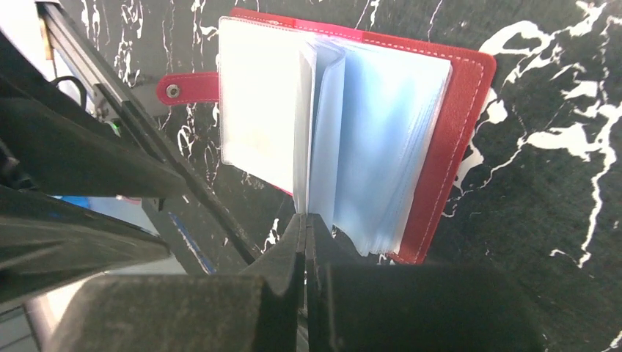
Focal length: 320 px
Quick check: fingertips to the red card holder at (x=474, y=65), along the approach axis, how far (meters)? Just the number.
0.029
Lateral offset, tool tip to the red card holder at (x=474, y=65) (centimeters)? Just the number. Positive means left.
-6.5
